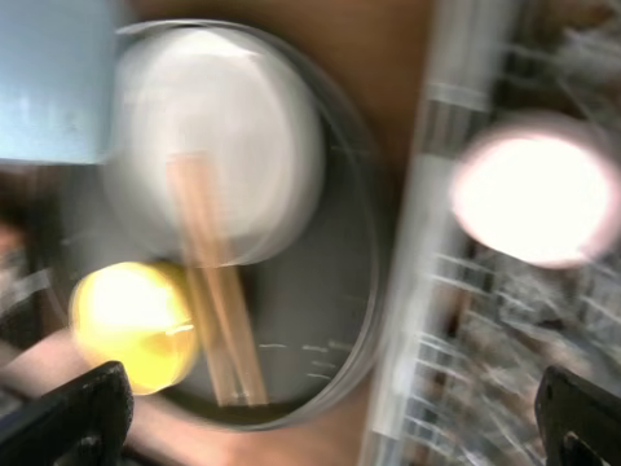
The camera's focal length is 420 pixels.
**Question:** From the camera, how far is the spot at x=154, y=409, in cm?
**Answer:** 46.9 centimetres

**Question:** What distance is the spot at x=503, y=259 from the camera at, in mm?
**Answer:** 277 millimetres

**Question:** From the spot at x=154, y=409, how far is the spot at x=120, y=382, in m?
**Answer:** 0.428 metres

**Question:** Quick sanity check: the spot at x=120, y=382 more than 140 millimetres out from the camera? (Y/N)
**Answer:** N

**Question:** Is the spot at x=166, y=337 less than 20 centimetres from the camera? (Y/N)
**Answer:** N

